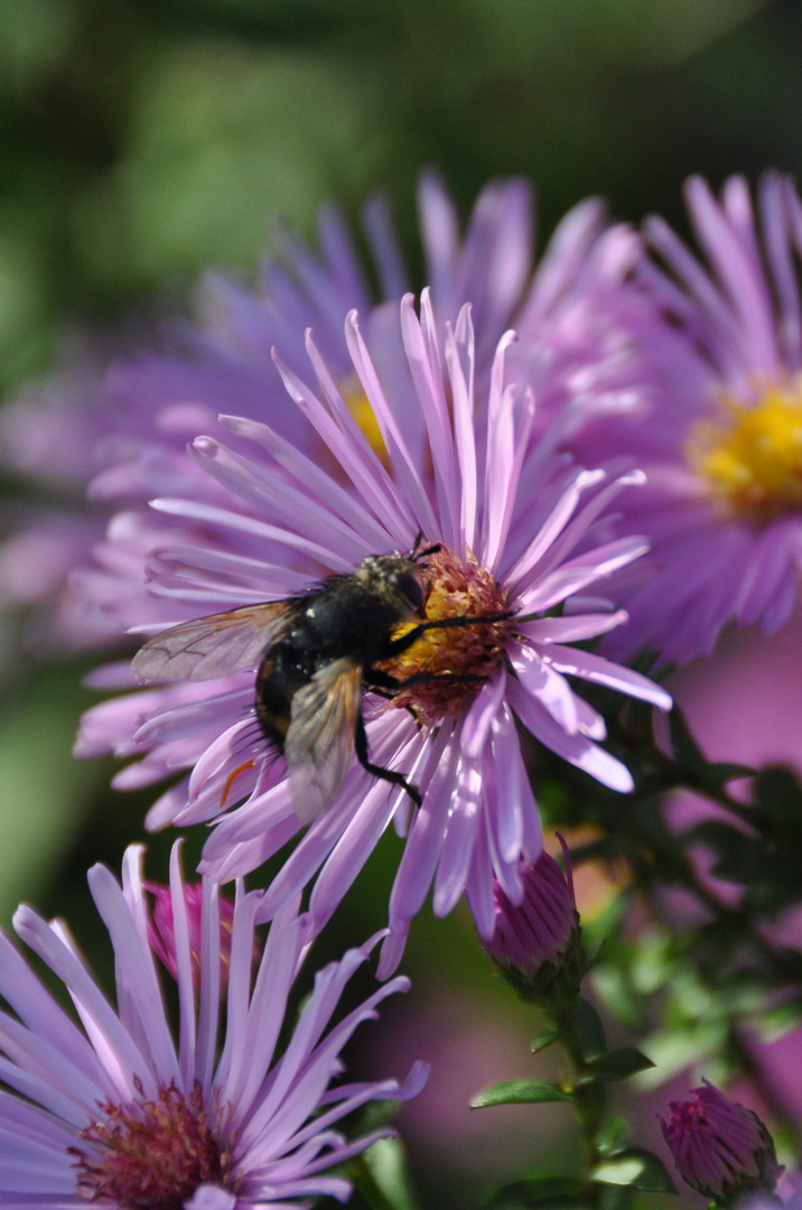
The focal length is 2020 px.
In this image, the depth of the yellow flower center at x=455, y=645 is roughly 129 mm.
From the lens, the unopened flower bud at x=540, y=934 is about 112 mm away.
Going straight from the unopened flower bud at x=540, y=934 to the yellow flower center at x=455, y=645 covers 24 mm.
Pixel x=417, y=817 is at a depth of 118 mm.
The range from the camera to pixel x=737, y=444 is 167 mm.
In this image, the depth of pixel x=553, y=773 is roughly 128 mm.
distance from pixel x=553, y=773 to pixel x=655, y=985 is roughly 17 mm
